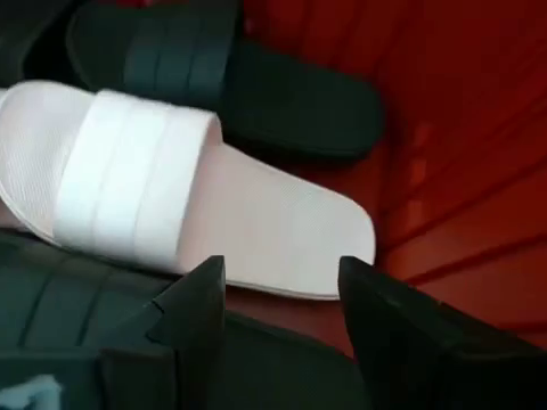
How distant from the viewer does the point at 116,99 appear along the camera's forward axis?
200 mm

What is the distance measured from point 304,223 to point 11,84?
208 mm

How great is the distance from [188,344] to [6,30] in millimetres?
272

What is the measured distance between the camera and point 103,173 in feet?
0.605

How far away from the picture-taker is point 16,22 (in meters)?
0.233

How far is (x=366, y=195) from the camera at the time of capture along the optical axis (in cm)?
29.3

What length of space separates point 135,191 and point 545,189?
19.5 cm

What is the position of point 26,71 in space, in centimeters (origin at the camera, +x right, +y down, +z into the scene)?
(-15.8, -8.6, 22.4)

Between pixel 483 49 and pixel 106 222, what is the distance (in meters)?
0.235

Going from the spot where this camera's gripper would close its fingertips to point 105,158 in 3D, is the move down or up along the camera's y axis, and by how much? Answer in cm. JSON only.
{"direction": "up", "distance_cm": 4.3}

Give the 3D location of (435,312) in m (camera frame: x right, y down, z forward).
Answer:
(0.030, 0.020, 0.071)

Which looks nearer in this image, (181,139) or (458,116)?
(181,139)

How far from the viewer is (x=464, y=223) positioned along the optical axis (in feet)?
0.715

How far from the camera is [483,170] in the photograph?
0.705ft

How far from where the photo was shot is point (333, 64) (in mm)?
285

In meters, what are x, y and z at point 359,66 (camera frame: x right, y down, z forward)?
(0.064, -0.104, 0.283)

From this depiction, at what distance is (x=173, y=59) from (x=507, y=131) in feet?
0.626

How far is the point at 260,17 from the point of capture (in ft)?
0.852

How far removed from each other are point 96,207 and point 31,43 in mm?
132

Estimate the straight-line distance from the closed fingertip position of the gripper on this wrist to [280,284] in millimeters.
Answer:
112

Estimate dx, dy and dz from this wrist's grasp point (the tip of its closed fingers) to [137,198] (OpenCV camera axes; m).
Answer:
(-0.072, -0.022, 0.073)

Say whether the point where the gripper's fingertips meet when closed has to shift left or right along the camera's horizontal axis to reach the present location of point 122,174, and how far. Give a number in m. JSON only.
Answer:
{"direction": "left", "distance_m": 0.080}

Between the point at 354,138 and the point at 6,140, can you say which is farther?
the point at 354,138

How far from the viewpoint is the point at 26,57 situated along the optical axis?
0.223 metres

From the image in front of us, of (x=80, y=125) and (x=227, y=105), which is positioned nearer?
(x=80, y=125)
